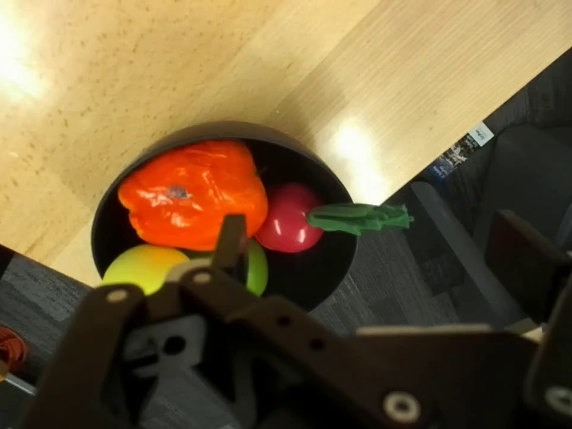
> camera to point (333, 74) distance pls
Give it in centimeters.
29.2 centimeters
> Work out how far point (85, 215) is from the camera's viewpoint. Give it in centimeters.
33.4 centimeters
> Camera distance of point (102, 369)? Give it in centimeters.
8.2 centimeters
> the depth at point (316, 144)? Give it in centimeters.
32.1 centimeters
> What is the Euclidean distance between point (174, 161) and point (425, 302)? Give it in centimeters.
171.8 centimeters
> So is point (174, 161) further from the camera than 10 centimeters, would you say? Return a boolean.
true
